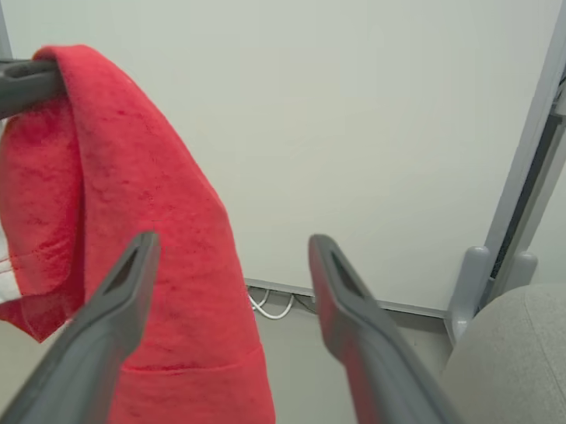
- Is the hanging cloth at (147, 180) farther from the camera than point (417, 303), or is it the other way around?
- point (417, 303)
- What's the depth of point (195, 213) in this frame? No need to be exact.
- 13 centimetres
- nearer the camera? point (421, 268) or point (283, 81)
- point (283, 81)
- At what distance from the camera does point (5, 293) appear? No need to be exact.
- 14 centimetres
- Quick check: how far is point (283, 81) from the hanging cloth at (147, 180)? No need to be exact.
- 58 centimetres
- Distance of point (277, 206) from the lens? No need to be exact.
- 78 centimetres
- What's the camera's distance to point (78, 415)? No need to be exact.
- 5 centimetres
